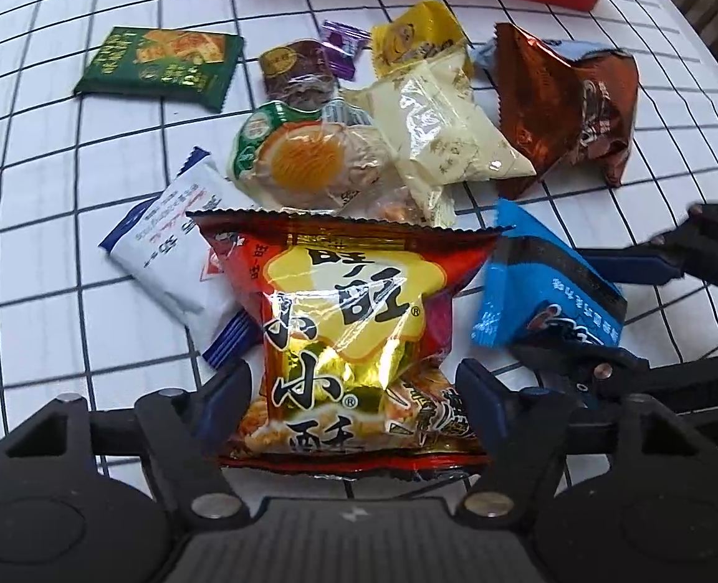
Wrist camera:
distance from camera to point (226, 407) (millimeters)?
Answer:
110 mm
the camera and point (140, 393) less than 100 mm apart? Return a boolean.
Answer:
False
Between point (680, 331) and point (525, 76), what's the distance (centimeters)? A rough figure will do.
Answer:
17 cm
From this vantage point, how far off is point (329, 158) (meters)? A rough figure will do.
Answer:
0.18 m
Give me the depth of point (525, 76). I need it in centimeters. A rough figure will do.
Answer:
19 cm
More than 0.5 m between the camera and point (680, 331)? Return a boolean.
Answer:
False
